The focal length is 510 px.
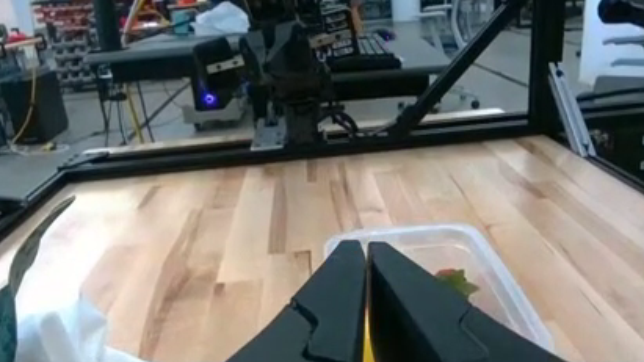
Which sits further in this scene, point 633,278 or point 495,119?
point 495,119

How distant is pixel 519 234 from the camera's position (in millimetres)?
522

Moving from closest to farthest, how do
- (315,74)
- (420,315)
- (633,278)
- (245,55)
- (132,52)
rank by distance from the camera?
(420,315) → (633,278) → (245,55) → (315,74) → (132,52)

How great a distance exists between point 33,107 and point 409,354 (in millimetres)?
3945

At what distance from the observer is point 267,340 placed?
0.210 ft

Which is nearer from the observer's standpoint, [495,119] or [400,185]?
[400,185]

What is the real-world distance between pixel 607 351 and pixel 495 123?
51.3cm

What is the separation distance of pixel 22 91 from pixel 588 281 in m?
3.833

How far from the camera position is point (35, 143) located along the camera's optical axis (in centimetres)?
355.0

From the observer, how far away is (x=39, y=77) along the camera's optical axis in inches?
139.51

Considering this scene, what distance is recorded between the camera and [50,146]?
351.9 centimetres

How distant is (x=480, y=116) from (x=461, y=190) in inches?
10.00

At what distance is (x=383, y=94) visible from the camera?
1.100m

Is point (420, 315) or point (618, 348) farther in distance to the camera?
point (618, 348)

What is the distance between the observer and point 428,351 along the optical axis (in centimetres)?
6.4

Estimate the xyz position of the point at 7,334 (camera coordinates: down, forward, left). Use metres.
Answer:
(0.054, 0.177, 0.111)

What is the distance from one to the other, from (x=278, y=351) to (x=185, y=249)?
0.507m

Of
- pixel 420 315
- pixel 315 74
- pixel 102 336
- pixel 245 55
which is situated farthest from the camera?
pixel 315 74

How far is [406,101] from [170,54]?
0.527m

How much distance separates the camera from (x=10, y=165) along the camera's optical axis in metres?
3.253

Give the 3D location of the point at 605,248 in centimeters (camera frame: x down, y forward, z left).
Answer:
(6.4, 48.3, -27.0)

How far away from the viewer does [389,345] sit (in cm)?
8.2

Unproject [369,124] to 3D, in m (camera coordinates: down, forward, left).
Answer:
(-0.094, 0.850, -0.078)
